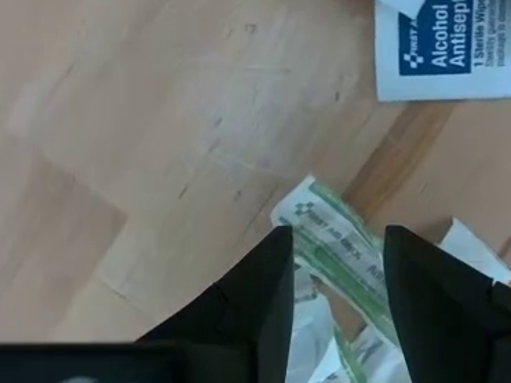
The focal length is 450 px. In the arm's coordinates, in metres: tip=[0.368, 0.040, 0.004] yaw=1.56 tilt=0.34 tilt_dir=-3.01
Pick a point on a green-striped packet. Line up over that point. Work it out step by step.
Green-striped packet: pixel (336, 248)
Where the gripper would land: (348, 243)
Offset right in the image ≈ -0.003 m
Offset up in the image ≈ -0.002 m
Image right, in the arm's axes = (cos(yaw), sin(yaw)) = (cos(1.56), sin(1.56)) = (0.011, 1.000)
Image up, in the arm's axes = (-sin(yaw), cos(yaw)) = (-1.000, 0.011)
Move = offset right × image right + offset up × image up = -0.003 × (0.011, 1.000) + (-0.002) × (-1.000, 0.011) = (0.002, -0.003) m
Target = tip + move = (0.368, 0.040) + (0.002, -0.003) = (0.370, 0.037) m
Length of the move = √(0.002² + (-0.003)²) = 0.004 m
Lined up before moving (within 0.02 m)? 0.004 < 0.02, so yes
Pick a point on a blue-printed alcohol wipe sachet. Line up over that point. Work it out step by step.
Blue-printed alcohol wipe sachet: pixel (466, 46)
Where the gripper would land: (348, 243)
Offset right in the image ≈ 0.029 m
Offset up in the image ≈ 0.050 m
Image right, in the arm's axes = (cos(yaw), sin(yaw)) = (cos(1.56), sin(1.56)) = (0.011, 1.000)
Image up, in the arm's axes = (-sin(yaw), cos(yaw)) = (-1.000, 0.011)
Move = offset right × image right + offset up × image up = 0.029 × (0.011, 1.000) + 0.050 × (-1.000, 0.011) = (-0.050, 0.030) m
Target = tip + move = (0.368, 0.040) + (-0.050, 0.030) = (0.318, 0.070) m
Length of the move = √((-0.050)² + 0.030²) = 0.058 m
Lined up before moving (within 0.02 m)? 0.058 ≥ 0.02, so no
